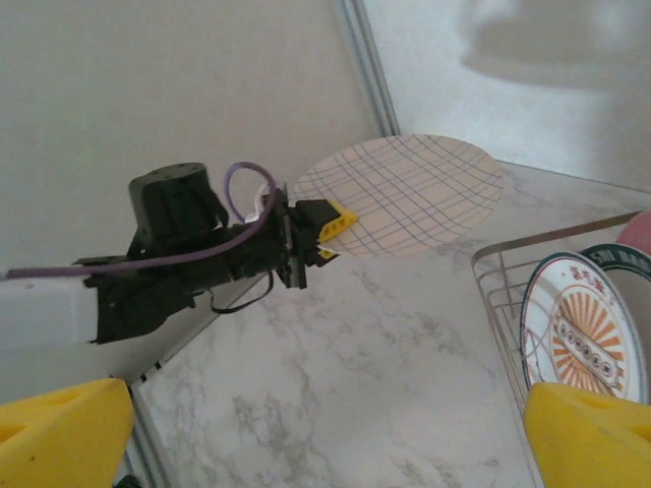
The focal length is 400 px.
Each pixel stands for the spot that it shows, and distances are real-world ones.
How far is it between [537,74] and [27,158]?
2.255 feet

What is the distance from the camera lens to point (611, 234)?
51.8 centimetres

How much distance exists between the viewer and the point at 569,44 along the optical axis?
1.611 feet

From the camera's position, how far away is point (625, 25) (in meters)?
0.44

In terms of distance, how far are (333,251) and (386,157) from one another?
18.9cm

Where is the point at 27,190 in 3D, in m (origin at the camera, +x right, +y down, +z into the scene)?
(-0.391, -0.075, 0.521)

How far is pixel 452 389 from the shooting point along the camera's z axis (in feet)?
1.51

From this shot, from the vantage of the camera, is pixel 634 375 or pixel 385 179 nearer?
pixel 634 375

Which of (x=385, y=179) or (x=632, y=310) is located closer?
(x=632, y=310)

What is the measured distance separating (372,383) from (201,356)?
297 millimetres

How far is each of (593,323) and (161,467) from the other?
53.9cm

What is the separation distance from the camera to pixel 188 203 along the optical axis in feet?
1.16

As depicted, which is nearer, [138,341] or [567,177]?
[567,177]

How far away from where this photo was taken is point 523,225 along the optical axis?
23.14 inches

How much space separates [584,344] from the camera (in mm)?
336

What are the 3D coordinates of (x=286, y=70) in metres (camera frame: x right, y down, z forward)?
(-0.068, -0.309, 0.696)

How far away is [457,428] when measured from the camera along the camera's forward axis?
1.407 ft

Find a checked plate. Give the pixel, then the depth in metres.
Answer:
(407,193), 0.470 metres
